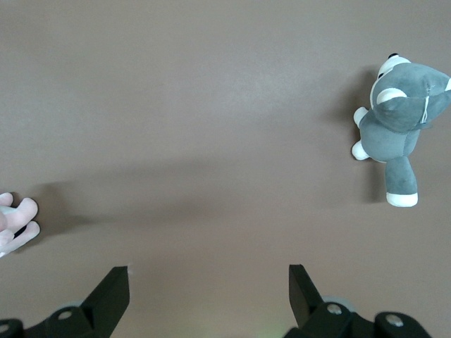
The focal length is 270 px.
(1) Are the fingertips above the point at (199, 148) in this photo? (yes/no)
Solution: No
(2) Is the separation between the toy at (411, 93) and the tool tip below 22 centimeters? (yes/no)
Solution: No
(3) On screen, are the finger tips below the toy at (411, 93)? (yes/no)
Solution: Yes
